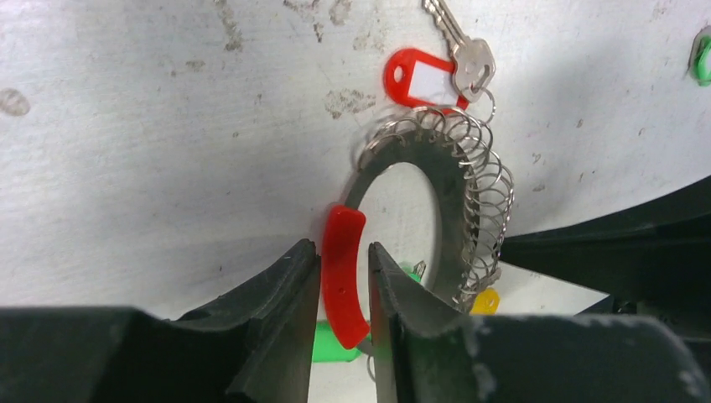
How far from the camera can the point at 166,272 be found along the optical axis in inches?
5.35

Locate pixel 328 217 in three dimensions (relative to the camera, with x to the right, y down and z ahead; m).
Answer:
(-0.011, 0.005, 0.160)

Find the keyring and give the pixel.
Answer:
(454, 211)

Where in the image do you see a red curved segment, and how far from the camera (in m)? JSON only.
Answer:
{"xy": [344, 286], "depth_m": 0.171}

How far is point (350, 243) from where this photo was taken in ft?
0.541

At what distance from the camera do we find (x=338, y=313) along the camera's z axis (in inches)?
6.89

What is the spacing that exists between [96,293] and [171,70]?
0.082 m

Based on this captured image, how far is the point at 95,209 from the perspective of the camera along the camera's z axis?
0.380ft

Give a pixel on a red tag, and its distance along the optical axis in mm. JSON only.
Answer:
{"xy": [416, 80], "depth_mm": 151}

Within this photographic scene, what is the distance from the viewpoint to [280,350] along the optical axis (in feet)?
0.263

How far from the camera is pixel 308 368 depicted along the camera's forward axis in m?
0.125

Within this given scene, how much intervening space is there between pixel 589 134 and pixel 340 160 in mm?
174

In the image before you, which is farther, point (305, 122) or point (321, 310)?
point (321, 310)

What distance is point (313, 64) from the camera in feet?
0.424

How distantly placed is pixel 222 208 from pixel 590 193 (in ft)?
0.828

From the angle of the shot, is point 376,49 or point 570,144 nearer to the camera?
point 376,49

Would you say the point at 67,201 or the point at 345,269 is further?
the point at 345,269

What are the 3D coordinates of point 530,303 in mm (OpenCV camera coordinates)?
(140, 77, 286)

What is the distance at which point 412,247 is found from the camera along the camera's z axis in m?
0.193

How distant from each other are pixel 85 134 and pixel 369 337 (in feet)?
0.519
